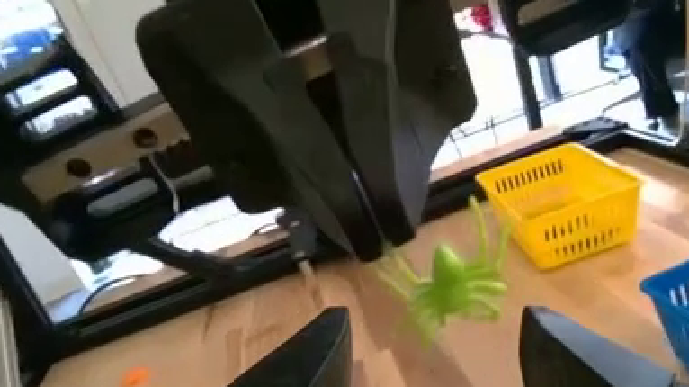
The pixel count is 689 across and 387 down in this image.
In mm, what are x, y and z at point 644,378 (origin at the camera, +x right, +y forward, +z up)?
(39, 71, -24)

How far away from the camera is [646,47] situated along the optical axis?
2653 millimetres

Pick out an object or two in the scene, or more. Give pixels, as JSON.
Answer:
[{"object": "light green spider-like trinket", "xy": [454, 288]}]

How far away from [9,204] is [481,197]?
0.588m

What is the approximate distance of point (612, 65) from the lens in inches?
134.36

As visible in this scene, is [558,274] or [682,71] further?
[682,71]

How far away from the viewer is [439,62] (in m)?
0.153

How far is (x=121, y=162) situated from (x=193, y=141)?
0.028 meters

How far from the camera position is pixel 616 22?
172 millimetres

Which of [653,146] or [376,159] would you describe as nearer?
[376,159]

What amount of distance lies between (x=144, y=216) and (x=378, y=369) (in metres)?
0.314

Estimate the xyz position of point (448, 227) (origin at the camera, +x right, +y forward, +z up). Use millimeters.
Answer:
(119, 657, -39)

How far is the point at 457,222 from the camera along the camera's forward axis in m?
0.664

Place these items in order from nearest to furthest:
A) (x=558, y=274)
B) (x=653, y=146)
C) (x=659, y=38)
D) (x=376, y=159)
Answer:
(x=376, y=159)
(x=558, y=274)
(x=653, y=146)
(x=659, y=38)

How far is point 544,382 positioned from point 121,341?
2.163ft

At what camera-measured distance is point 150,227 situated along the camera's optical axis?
183mm

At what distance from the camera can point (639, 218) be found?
0.530 metres

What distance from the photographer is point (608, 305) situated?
42.8cm
